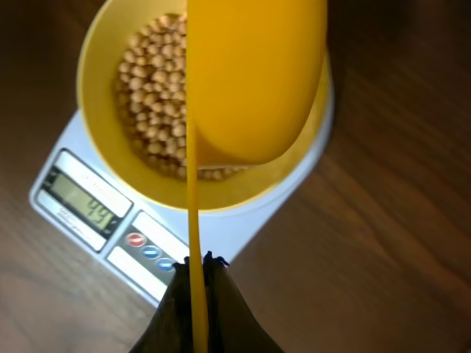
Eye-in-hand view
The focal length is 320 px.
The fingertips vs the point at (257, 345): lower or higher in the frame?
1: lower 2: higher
2: higher
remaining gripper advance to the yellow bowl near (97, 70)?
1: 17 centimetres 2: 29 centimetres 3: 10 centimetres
3: 10 centimetres
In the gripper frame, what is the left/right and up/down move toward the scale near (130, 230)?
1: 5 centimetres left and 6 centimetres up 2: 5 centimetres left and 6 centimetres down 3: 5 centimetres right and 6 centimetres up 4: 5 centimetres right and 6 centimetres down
2: 5 centimetres left and 6 centimetres down
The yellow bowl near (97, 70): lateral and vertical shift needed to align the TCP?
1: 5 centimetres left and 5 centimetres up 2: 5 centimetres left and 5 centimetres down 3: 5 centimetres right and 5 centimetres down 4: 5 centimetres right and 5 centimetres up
1: 5 centimetres left and 5 centimetres up
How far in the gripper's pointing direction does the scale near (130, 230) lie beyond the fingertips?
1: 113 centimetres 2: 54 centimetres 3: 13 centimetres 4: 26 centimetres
3: 13 centimetres
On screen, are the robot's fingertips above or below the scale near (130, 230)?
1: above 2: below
2: below
